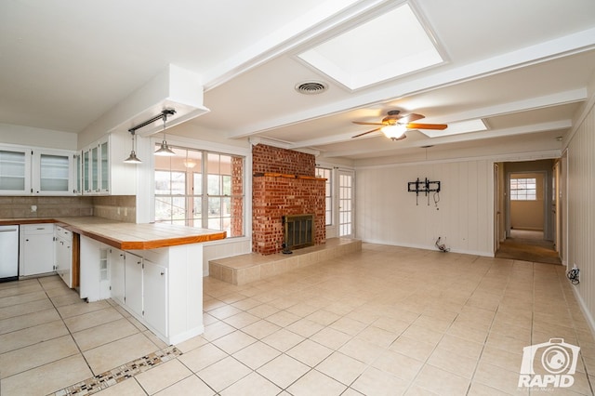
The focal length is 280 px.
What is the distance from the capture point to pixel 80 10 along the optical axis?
6.05ft

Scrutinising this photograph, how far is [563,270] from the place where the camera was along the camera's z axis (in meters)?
5.04

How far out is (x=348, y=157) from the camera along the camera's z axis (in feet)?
26.4

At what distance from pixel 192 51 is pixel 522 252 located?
27.0 feet

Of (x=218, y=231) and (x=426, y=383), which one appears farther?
(x=218, y=231)

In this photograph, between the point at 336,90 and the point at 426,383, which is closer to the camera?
the point at 426,383

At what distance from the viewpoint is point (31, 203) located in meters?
4.92

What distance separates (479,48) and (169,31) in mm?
2448

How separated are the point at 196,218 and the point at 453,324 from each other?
3.99m

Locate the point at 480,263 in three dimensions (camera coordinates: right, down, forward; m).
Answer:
(3.74, 1.34, 5.69)

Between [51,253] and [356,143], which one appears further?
[356,143]

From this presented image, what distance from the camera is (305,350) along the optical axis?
94.9 inches

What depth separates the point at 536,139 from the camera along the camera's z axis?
5.72 m

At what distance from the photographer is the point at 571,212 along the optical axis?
13.9 ft

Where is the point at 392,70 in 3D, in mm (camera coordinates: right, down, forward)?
(949, -1273, 2770)

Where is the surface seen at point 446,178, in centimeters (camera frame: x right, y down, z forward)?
(376, -48, 700)

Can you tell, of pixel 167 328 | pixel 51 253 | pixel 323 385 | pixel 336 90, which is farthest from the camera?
pixel 51 253

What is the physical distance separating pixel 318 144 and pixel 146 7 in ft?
13.5

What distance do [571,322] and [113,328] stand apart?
15.7 ft

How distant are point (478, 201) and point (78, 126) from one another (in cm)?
827

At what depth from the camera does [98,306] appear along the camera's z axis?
3.36 metres

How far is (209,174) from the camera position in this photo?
499cm

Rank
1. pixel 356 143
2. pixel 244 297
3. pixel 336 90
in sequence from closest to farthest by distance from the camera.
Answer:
pixel 336 90 → pixel 244 297 → pixel 356 143
